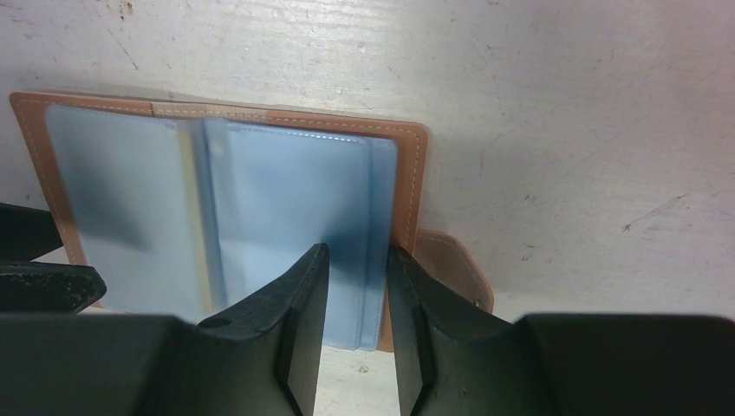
[request] What is the depth value of pixel (530, 166)?
a) 13 cm b) 28 cm
[reply] a
[request] From where this photo was taken, how far away is pixel (393, 79)?
a) 13 cm b) 18 cm c) 39 cm d) 27 cm
[reply] a
[request] Checking: how far is pixel (674, 246) from pixel (393, 79)?
a) 6 cm b) 12 cm c) 47 cm d) 24 cm
[reply] b
[request] Pixel (705, 46) and pixel (677, 348): which of them is farther from the lens?
a) pixel (677, 348) b) pixel (705, 46)
[reply] b
[request] How far away from the viewer does pixel (211, 280) sit?
a) 40 cm b) 16 cm c) 26 cm
[reply] b
